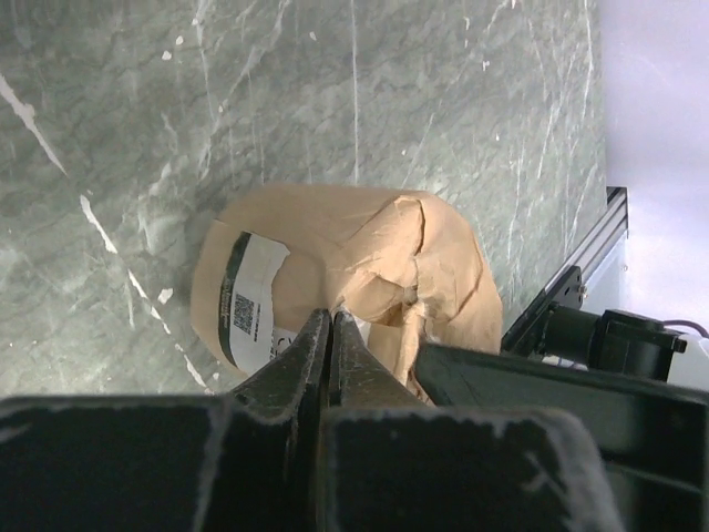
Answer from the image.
How much does the wrist need to advance for the fingertips to be even with the tan roll at pixel (x=332, y=266)? [millimetres] No need to be exact. -> 6
The gripper needs to line up with the tan roll at pixel (x=332, y=266); what side-to-side move does that take? [millimetres] No need to be exact. -> left: 8
